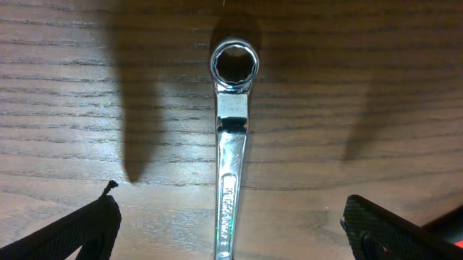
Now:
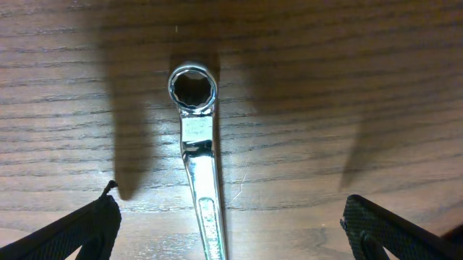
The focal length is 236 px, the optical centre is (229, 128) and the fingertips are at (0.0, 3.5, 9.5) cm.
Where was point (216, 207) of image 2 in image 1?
[237, 184]
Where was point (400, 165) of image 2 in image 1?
[407, 156]
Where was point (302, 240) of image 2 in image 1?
[305, 221]
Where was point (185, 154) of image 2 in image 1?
[219, 129]
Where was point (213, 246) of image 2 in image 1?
[225, 223]
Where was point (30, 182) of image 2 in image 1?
[46, 148]
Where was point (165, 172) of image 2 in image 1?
[187, 147]
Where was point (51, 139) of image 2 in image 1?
[75, 105]
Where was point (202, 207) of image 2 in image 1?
[223, 184]
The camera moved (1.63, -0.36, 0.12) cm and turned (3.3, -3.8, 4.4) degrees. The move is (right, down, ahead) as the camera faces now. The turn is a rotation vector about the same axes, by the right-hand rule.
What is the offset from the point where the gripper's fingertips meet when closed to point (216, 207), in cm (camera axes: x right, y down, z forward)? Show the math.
In image 1: (237, 184)
Lens distortion: small
Without the rotation = (237, 184) rotated by (-3.3, 3.8, -4.4) degrees = (258, 197)
Disparity in x = 258 - 216 = 42 px
Pixels from centre = 258 - 229 = 29 px
Depth = (focal length · move right - pixels from centre · move ahead) / disparity = (236 · 1.63 - 29 · 0.12) / 42 = (384.68 - 3.48) / 42 = 381.2 / 42 = 9.1 cm
Right of the camera = (x - centre x) · depth / focal length = (216 - 229) · 9.1 / 236 = -0.5 cm
Down from the camera = (y - centre y) · depth / focal length = (207 - 128) · 9.1 / 236 = 3.0 cm
From the fingertips = (right, down, depth) - fingertips = (-0.5, 3.0, 9.1) - (0.0, 3.5, 9.5) = (-0.5, -0.5, -0.4) cm
Would closing now pinch that exact spot? yes
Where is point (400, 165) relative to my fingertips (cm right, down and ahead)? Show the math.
In image 1: (407, 156)
Lens distortion: small
Without the rotation = (407, 156) rotated by (-3.3, 3.8, -4.4) degrees = (437, 157)
Disparity in x = 437 - 400 = 37 px
Pixels from centre = 437 - 229 = 208 px
Depth = (focal length · move right - pixels from centre · move ahead) / disparity = (236 · 1.63 - 208 · 0.12) / 37 = (384.68 - 24.96) / 37 = 359.72 / 37 = 9.7 cm
Right of the camera ≈ 7.2 cm
Down from the camera ≈ 1.5 cm
From the fingertips = (right, down, depth) - fingertips = (7.2, 1.5, 9.7) - (0.0, 3.5, 9.5) = (7.2, -2.0, 0.2) cm
Would closing now pinch that exact spot? no
